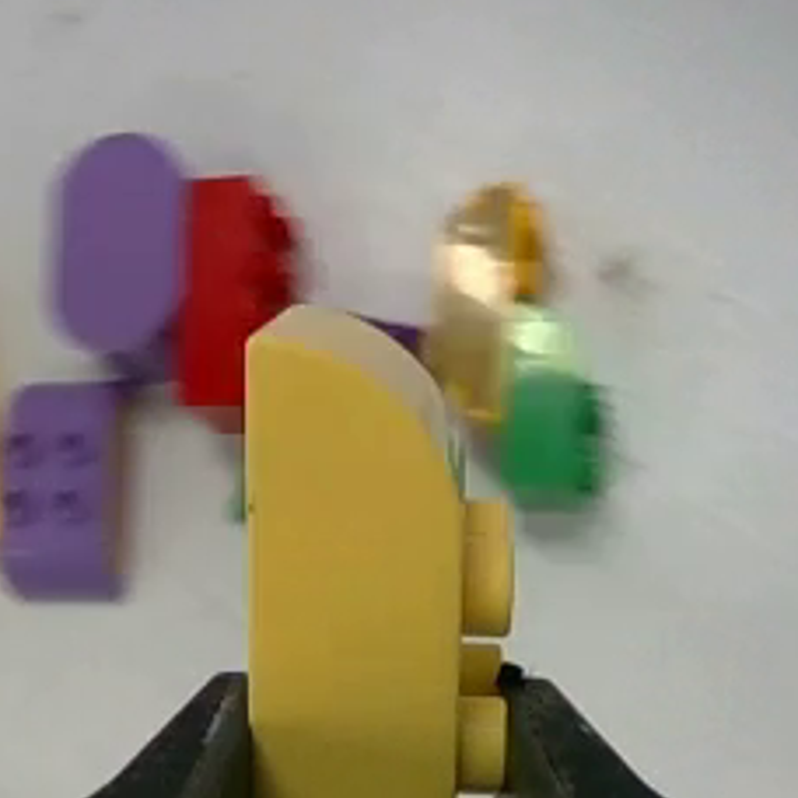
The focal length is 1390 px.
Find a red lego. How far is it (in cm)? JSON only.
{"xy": [236, 229], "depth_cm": 36.2}
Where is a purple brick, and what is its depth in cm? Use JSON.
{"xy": [57, 432], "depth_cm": 37.6}
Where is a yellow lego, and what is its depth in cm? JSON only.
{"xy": [376, 712], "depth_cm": 12.4}
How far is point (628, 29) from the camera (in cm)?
38.1
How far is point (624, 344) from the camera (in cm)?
36.4
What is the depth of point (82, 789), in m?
0.375
